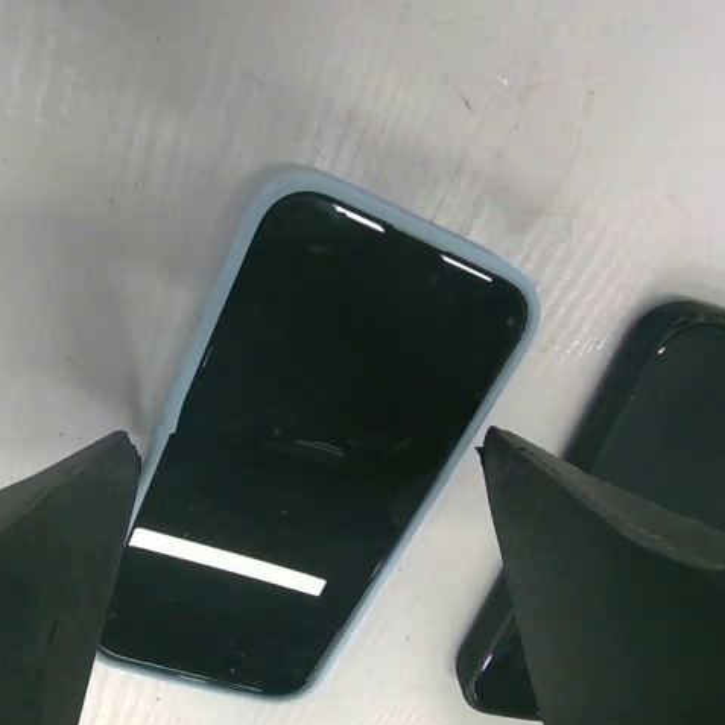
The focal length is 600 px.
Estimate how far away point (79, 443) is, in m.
0.155
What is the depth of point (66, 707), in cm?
10.7
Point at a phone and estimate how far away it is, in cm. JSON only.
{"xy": [360, 341], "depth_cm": 14.5}
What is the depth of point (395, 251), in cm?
13.7
